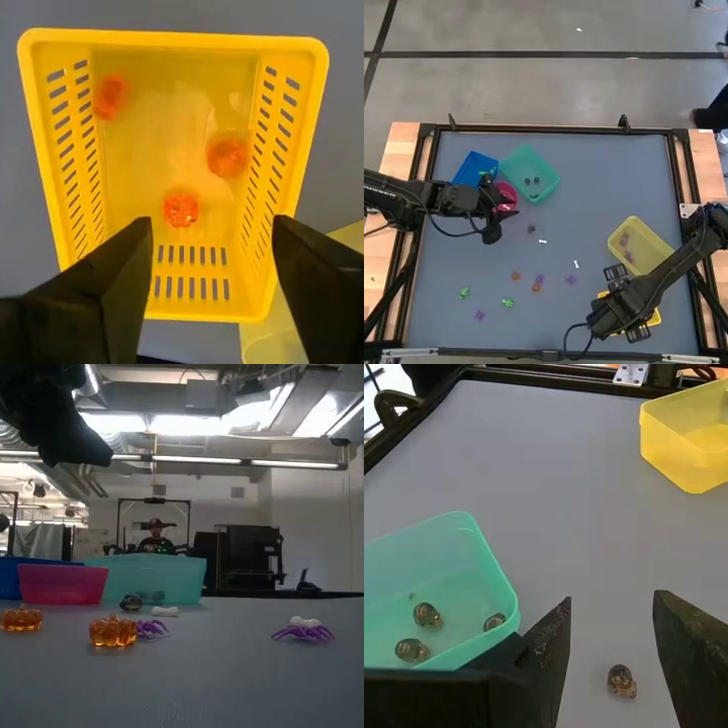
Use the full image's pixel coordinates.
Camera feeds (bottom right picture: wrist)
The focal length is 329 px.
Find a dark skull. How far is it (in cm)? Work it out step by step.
Pixel: (622, 682)
Edge pixels: (607, 681), (634, 681)
Span in pixels = 634 - 607 = 27 px
Physical span ≈ 2.1 cm
Distance from the camera = focal length * physical span / span in pixels = 329 * 2.1 / 27 = 25.6 cm
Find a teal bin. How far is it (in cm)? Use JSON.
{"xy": [371, 602], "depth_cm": 29.8}
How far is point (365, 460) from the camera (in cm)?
42.9
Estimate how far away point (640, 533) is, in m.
0.36
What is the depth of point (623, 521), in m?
0.37
